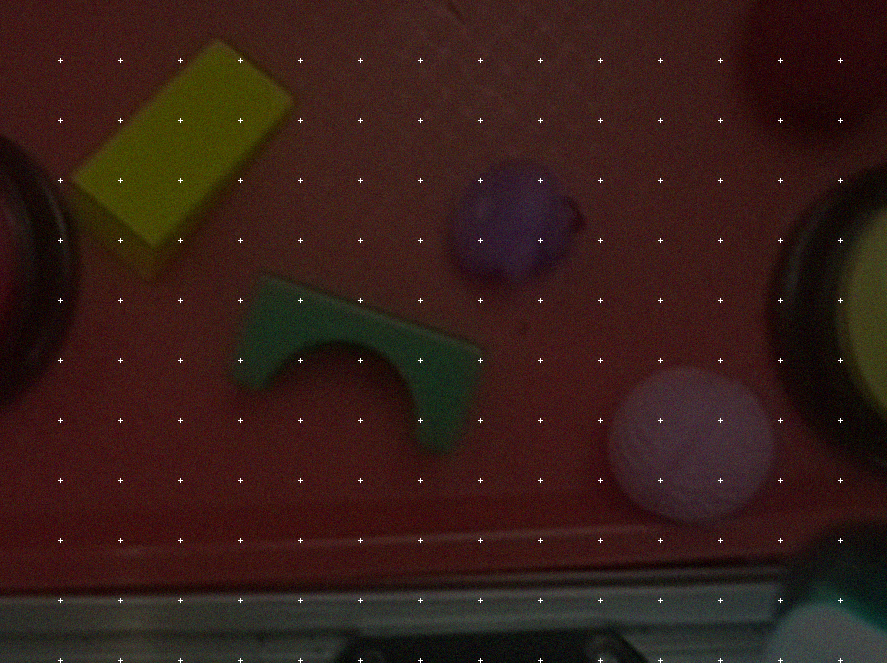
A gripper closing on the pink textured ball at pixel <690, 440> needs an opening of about 0.042 metres.
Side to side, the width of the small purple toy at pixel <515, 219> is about 0.032 metres.
